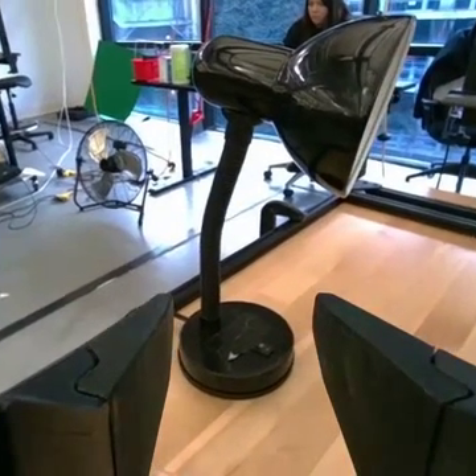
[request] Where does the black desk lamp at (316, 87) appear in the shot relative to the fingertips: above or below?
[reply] above
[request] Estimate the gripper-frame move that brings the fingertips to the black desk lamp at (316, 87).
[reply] right by 2.9 inches; up by 2.2 inches; forward by 8.9 inches
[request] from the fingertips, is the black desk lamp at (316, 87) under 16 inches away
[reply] yes
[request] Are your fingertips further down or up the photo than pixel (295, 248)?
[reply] down
